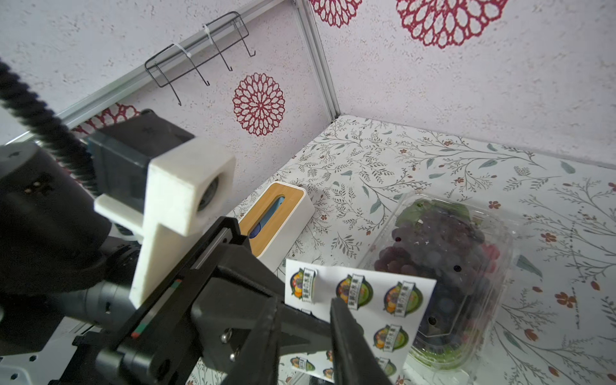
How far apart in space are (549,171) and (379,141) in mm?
323

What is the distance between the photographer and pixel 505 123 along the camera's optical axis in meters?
0.437

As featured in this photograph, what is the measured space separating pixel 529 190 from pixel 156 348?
0.514 m

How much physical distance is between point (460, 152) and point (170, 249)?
0.540m

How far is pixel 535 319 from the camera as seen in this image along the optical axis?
258mm

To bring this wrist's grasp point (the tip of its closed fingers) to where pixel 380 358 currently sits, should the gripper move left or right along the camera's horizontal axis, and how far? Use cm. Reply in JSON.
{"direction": "right", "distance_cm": 4.4}

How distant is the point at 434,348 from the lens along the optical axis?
238 millimetres

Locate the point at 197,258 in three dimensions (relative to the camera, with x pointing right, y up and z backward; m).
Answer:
(-0.069, -0.042, -0.137)

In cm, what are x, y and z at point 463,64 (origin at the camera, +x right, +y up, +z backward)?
(31.5, 23.1, -42.9)

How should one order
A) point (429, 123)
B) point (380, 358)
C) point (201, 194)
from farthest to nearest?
point (429, 123)
point (380, 358)
point (201, 194)

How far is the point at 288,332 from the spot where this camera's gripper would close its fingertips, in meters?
0.035

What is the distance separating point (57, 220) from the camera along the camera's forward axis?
0.108 m

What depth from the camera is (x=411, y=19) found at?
1.475 feet

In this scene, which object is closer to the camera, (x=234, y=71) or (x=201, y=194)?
(x=201, y=194)

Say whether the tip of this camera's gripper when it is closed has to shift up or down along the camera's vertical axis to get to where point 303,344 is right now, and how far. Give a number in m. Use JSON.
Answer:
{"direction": "down", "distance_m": 0.034}

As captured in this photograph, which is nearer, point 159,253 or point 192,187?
point 192,187

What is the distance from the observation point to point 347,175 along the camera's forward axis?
55.3 centimetres

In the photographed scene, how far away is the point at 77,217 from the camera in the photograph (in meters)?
0.115

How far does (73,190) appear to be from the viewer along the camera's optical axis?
0.113m

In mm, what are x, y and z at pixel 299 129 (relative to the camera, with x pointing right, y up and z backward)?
(-21, 201, -784)

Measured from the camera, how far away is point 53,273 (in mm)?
116

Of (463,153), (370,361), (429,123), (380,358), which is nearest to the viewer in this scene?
(370,361)

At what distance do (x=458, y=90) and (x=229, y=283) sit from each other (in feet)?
1.849

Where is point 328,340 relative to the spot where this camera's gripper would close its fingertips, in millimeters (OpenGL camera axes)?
(12, -29, -25)

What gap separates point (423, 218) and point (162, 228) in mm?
319

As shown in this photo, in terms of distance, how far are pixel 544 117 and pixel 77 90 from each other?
898 millimetres

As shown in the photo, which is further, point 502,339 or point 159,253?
point 502,339
